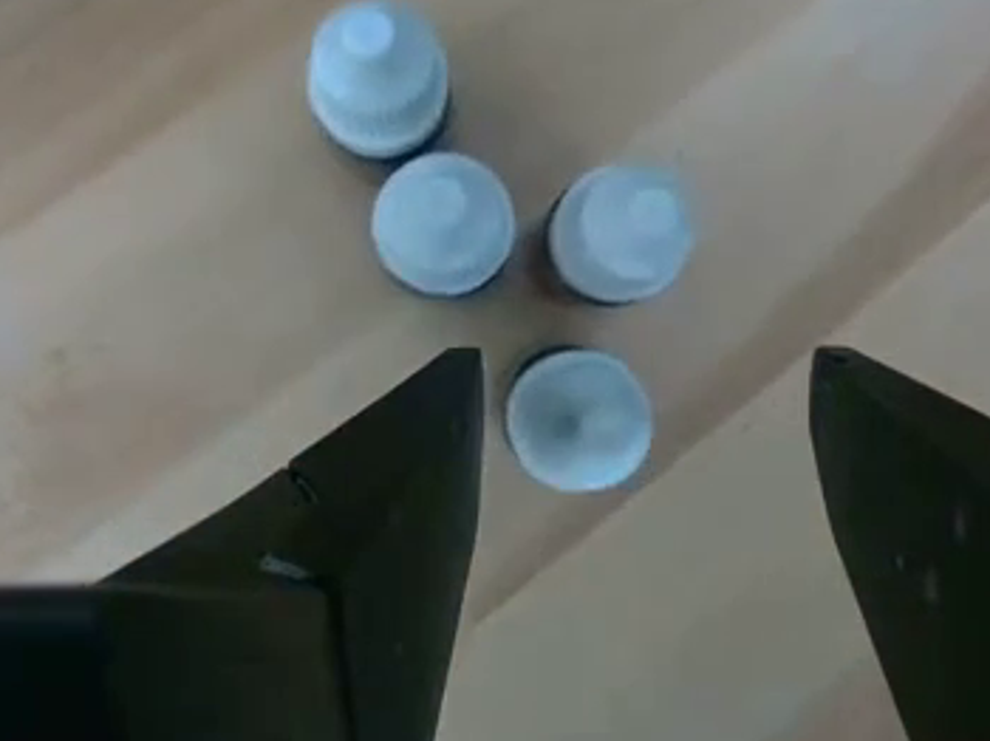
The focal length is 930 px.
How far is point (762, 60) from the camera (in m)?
0.16
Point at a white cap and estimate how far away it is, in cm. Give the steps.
Position in the image: (578, 405)
Edges: (507, 419), (651, 419)
Size in the image = 651 − 507 = 144 px
Actual size ≈ 1.8 cm
Depth = focal length × actual size / size in the image = 930 × 1.8 / 144 = 11.6 cm
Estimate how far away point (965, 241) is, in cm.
15.9
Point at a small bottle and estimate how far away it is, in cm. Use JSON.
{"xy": [377, 72], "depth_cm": 10.5}
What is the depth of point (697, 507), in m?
0.15
